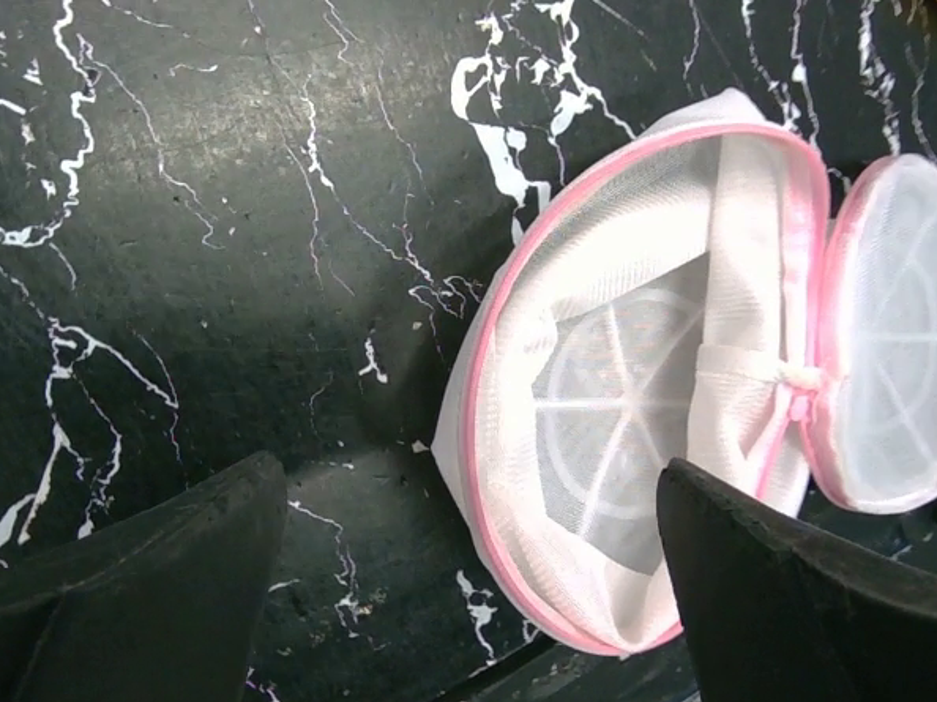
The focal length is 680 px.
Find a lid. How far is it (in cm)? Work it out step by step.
Position in the image: (917, 324)
Opposite edges: (902, 511), (924, 160)
Size in pixels = √((924 - 902)² + (511 - 160)²) = 352 px
True size ≈ 15.9 cm
Distance from the camera = focal length · true size / size in pixels = 680 · 15.9 / 352 = 30.7 cm
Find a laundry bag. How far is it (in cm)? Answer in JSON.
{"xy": [759, 339], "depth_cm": 24.6}
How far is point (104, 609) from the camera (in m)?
0.08
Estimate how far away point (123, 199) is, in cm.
19.3
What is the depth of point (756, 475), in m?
0.26
